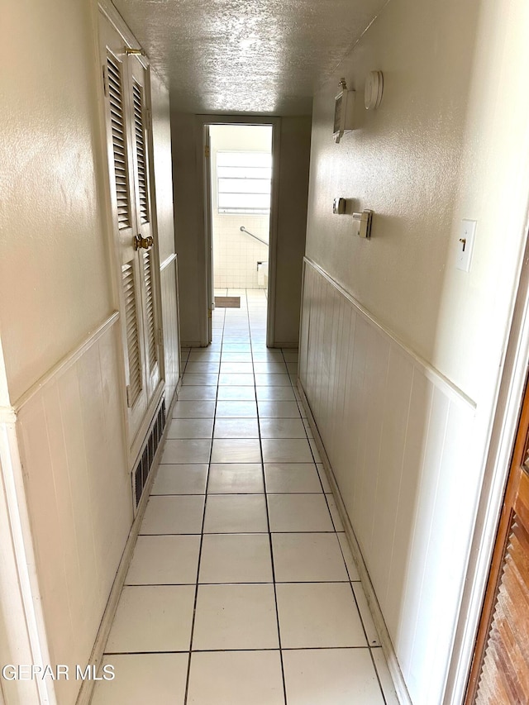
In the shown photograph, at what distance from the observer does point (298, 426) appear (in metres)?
2.96

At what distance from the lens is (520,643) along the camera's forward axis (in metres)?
0.88

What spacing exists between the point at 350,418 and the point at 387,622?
2.53 feet

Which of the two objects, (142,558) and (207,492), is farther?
(207,492)

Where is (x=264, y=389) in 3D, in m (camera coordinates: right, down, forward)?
(0.00, 0.27, 3.50)

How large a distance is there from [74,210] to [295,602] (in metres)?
1.46

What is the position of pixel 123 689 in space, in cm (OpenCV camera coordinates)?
(-41, 97, 136)

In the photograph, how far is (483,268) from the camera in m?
0.97

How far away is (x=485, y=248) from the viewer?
3.16 feet

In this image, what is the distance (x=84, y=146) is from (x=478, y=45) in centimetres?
105

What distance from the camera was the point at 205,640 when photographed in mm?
1516

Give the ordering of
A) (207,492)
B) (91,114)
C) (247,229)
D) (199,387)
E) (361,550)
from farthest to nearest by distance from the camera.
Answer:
(247,229) > (199,387) > (207,492) > (361,550) > (91,114)

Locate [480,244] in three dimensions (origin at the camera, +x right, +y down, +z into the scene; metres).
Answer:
(0.45, -0.22, 0.98)

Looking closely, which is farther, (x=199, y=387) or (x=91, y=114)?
(x=199, y=387)

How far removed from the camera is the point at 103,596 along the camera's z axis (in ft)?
4.96

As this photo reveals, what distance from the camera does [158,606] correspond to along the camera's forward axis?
163cm

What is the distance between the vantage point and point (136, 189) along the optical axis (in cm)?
207

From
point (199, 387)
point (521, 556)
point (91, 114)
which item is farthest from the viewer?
point (199, 387)

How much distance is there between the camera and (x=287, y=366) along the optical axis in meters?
4.01

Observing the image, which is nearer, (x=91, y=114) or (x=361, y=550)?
(x=91, y=114)

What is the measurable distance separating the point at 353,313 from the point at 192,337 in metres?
2.65

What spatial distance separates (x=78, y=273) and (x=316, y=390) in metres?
1.79

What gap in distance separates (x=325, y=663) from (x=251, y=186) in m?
6.32
